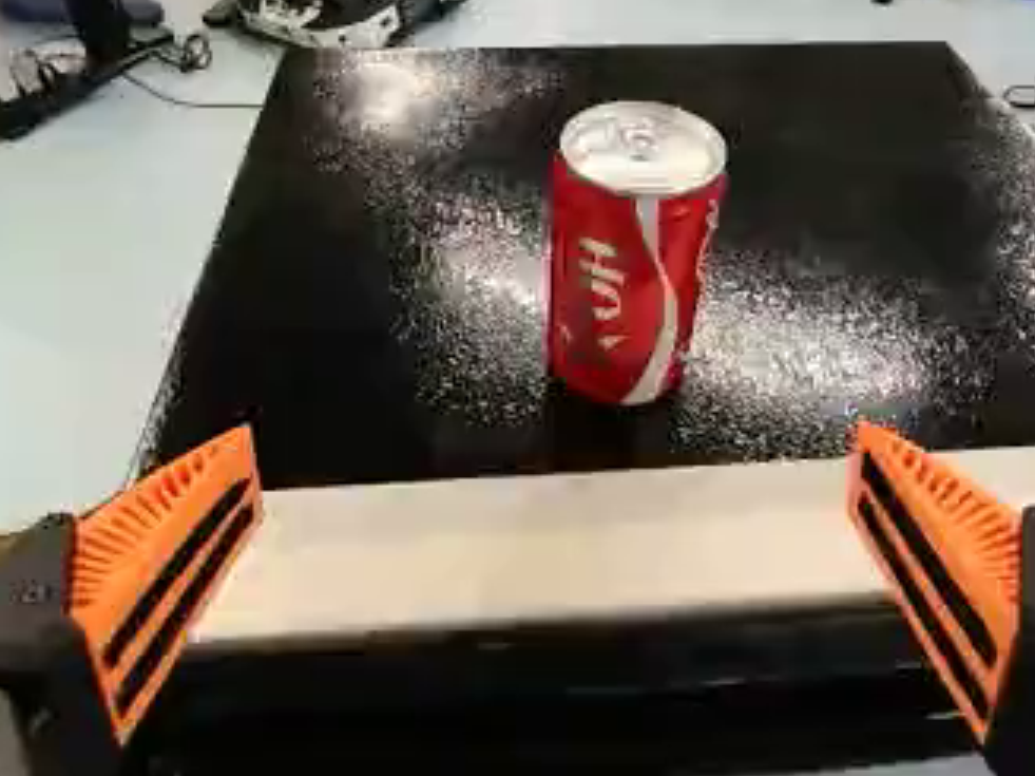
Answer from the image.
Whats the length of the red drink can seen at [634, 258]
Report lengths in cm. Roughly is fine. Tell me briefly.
About 12 cm, I think.
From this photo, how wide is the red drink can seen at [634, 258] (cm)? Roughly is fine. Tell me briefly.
Something like 6 cm.
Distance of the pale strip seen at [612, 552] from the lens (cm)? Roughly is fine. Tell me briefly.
Its depth is about 25 cm.
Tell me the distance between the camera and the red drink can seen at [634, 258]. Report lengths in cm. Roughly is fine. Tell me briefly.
25 cm, roughly.
